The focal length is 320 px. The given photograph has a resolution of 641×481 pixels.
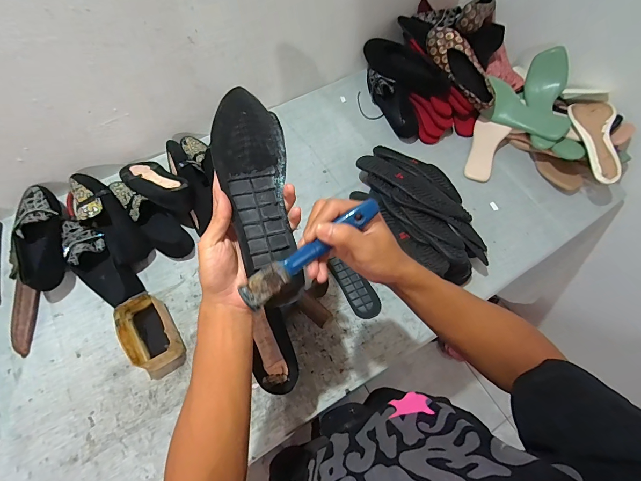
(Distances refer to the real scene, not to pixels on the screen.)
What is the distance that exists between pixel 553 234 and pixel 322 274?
66.6cm

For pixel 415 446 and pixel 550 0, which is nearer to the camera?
pixel 415 446

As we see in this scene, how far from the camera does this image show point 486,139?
80.7 centimetres

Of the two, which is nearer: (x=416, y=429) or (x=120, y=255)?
(x=416, y=429)

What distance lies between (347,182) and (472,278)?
35.2 centimetres

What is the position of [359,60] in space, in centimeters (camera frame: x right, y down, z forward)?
(11.4, -52.1, 92.2)

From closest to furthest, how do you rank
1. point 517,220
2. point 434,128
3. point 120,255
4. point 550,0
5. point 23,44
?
point 23,44, point 120,255, point 517,220, point 434,128, point 550,0

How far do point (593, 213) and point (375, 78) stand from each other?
63.3 cm

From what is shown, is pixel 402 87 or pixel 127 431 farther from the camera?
pixel 402 87

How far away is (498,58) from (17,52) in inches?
40.04

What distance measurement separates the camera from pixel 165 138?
2.524 feet

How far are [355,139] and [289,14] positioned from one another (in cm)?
31.1

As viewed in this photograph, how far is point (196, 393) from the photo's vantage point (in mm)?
320

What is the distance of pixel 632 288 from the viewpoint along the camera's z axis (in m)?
0.895

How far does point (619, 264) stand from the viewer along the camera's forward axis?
0.893m

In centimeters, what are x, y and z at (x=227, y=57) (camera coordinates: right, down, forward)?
(-19.8, -39.2, 68.4)

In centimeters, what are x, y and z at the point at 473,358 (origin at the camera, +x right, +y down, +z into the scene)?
(17.2, 13.3, 36.3)

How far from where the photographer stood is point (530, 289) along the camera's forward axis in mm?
1174

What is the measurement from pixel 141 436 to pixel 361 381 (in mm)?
385

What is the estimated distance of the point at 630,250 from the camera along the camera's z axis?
845mm

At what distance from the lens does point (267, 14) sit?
2.189 ft

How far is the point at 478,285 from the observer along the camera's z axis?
26.70 inches

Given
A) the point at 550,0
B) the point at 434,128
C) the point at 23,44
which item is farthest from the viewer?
the point at 550,0
